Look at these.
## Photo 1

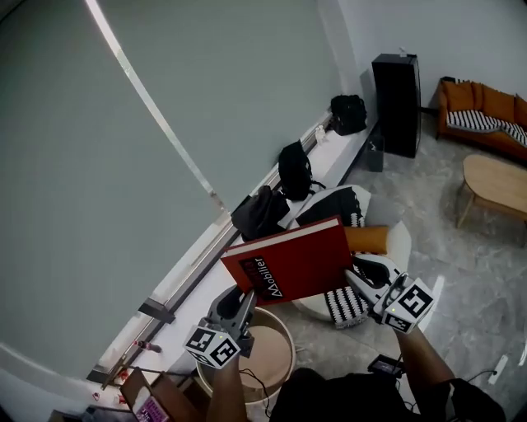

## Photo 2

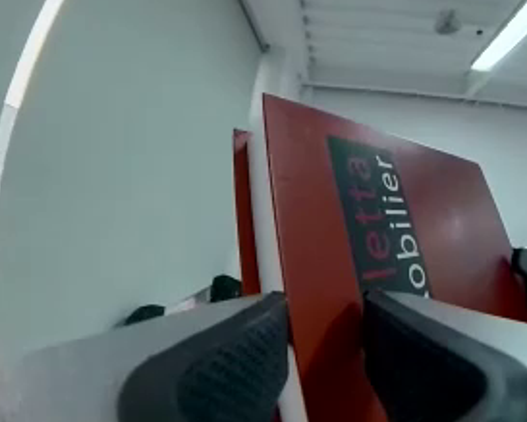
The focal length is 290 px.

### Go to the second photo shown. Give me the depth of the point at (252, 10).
1.77 m.

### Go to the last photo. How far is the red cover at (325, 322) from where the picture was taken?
0.11 m.

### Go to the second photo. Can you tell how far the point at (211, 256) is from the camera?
1.88 m.

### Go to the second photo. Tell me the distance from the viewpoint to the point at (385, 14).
1.90 m.

